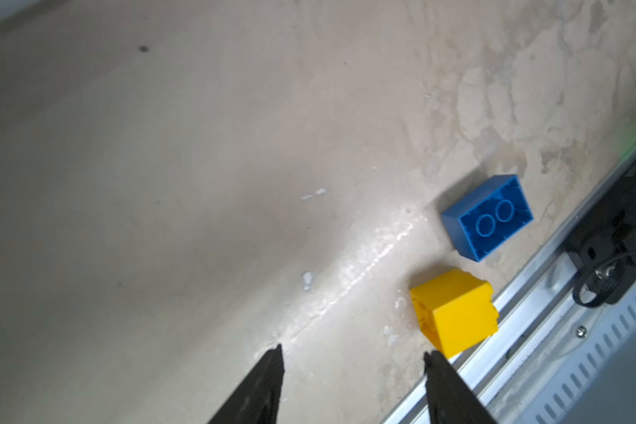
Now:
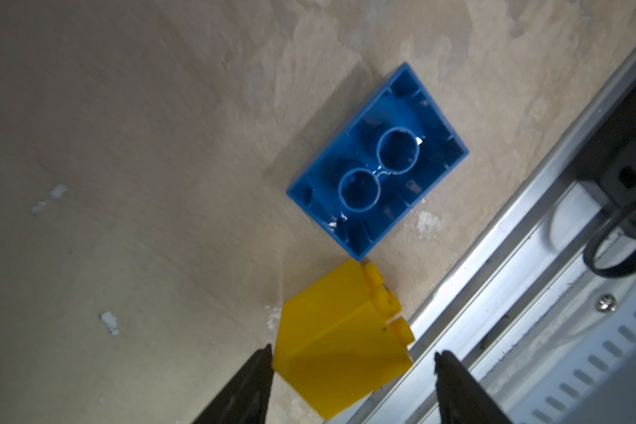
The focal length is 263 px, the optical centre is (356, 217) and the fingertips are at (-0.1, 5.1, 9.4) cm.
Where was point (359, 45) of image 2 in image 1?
[480, 159]
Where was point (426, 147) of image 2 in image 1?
[515, 212]
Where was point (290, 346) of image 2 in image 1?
[436, 304]
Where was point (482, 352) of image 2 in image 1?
[507, 360]
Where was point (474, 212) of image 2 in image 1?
[517, 257]
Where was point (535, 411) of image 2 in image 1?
[537, 416]
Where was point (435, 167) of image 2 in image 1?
[517, 222]
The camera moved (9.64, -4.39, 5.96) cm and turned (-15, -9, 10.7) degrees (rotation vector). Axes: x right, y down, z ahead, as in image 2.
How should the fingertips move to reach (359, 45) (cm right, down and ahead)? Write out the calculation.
In image 1: (480, 159)
Lens distortion: small
With the camera's turn undone = (480, 159) rotated by (15, 9, -10.7) degrees = (531, 38)
Parallax in x = 531 - 359 = 172 px
Pixels from centre = 531 - 356 = 175 px
Depth = (focal length * move right - pixels from centre * move ahead) / parallax = (263 * 9.64 - 175 * 5.96) / 172 = (2535.32 - 1043) / 172 = 1492.32 / 172 = 8.7 cm
Right of the camera ~ 0.1 cm
Down from the camera ~ -5.3 cm
Offset = (right, down, depth) - fingertips = (0.1, -5.3, 8.7) - (-0.1, 5.1, 9.4) = (0.2, -10.4, -0.7) cm
Would the fingertips close on that exact spot? no
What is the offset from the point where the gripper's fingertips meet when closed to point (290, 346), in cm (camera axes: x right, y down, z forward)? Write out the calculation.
In image 1: (436, 304)
Lens distortion: small
With the camera's turn undone = (436, 304) rotated by (15, 9, -10.7) degrees = (488, 215)
Parallax in x = 488 - 290 = 198 px
Pixels from centre = 488 - 356 = 132 px
Depth = (focal length * move right - pixels from centre * move ahead) / parallax = (263 * 9.64 - 132 * 5.96) / 198 = (2535.32 - 786.72) / 198 = 1748.6 / 198 = 8.8 cm
Right of the camera ~ -2.2 cm
Down from the camera ~ 4.1 cm
Offset = (right, down, depth) - fingertips = (-2.2, 4.1, 8.8) - (-0.1, 5.1, 9.4) = (-2.1, -1.0, -0.6) cm
Would the fingertips close on that exact spot? maybe
